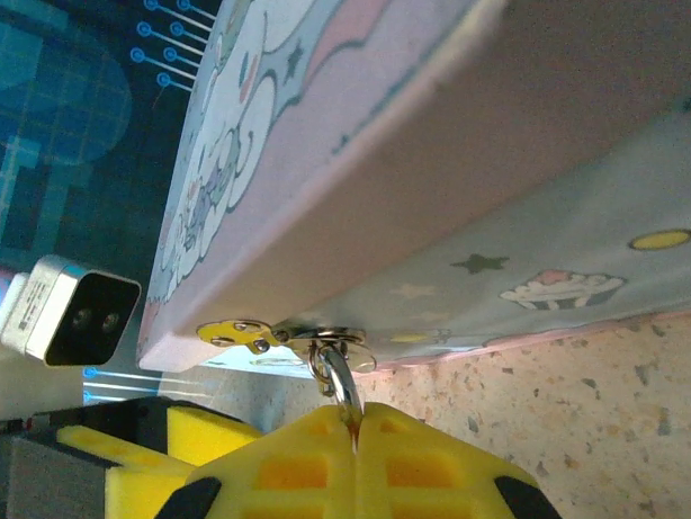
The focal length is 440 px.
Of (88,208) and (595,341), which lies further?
(88,208)

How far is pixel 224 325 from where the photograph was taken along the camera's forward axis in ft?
0.285

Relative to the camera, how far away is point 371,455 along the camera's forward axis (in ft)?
0.227

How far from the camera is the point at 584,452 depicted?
0.085 metres

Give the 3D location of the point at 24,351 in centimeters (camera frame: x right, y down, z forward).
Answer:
(-12.7, 3.7, 17.4)

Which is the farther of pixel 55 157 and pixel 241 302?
pixel 55 157

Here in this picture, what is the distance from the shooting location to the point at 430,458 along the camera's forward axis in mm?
71

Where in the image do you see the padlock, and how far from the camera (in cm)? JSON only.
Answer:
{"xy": [343, 379], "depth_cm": 8.8}

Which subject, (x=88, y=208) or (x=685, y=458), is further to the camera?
(x=88, y=208)

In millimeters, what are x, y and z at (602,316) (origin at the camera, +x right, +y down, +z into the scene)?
(47, 10, 79)

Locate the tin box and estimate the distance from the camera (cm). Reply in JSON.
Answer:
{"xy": [472, 149], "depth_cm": 3.5}

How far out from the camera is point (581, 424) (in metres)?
0.086

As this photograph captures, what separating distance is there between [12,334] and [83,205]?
49.9 centimetres

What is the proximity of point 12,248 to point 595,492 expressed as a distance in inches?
27.41

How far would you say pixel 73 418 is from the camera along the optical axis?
18.3 cm

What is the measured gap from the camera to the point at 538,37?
0.091ft

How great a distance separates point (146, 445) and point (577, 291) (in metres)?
0.217

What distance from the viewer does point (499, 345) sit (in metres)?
0.102

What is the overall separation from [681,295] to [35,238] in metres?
0.699
